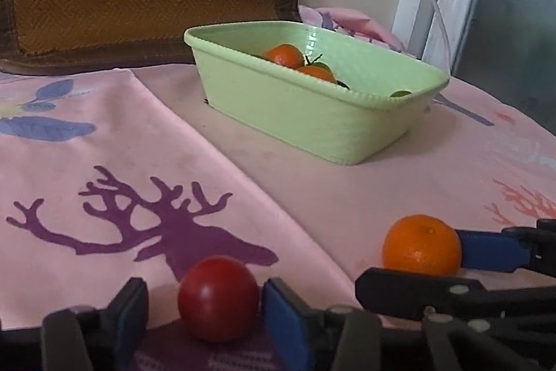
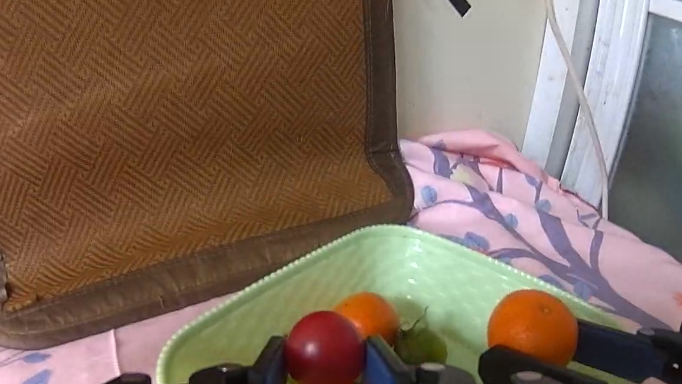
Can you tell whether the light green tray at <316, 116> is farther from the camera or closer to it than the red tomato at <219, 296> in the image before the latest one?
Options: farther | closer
farther
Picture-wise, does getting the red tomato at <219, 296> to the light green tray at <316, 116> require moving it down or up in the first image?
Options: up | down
up
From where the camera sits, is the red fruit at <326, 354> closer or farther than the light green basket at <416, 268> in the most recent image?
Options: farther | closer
closer
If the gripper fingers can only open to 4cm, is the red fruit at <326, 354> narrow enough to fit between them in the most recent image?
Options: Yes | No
Yes
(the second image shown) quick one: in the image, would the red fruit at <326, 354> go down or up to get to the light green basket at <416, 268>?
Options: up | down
up
